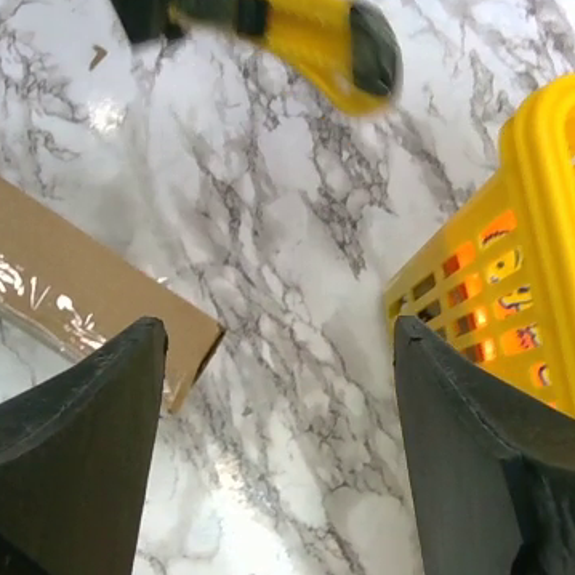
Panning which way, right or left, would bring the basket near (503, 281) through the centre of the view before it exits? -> Right
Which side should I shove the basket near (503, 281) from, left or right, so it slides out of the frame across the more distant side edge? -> Right
